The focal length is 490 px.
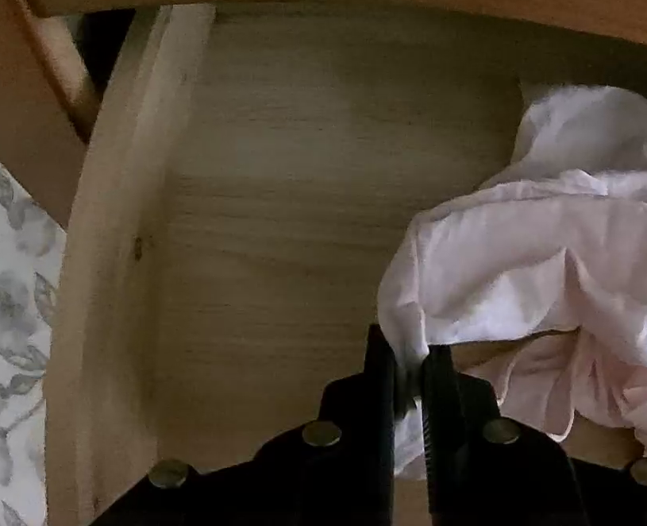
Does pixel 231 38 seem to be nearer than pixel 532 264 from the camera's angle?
No

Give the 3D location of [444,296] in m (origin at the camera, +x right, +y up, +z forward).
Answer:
(0.029, -0.008, 0.116)

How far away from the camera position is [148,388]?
6.31 inches

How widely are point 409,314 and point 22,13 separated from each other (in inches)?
4.80

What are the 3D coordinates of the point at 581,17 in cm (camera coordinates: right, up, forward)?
(6.1, 5.9, 9.5)

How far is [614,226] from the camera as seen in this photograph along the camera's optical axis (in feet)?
0.392

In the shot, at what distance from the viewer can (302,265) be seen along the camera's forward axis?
0.183 metres

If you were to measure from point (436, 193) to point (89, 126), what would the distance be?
0.135 m

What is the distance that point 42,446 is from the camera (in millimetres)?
314

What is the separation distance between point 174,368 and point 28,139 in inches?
3.73

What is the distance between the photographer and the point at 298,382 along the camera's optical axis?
16.9 centimetres

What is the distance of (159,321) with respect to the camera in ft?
0.565

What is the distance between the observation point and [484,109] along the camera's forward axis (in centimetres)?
20.8

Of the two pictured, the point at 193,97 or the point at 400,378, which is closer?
the point at 400,378

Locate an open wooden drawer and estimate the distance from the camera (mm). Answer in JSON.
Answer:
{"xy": [117, 224], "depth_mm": 133}

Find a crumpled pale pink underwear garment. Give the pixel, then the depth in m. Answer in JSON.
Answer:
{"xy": [601, 256], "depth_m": 0.120}

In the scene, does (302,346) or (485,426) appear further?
(302,346)

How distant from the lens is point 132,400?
14.9 cm

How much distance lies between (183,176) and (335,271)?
0.073 m
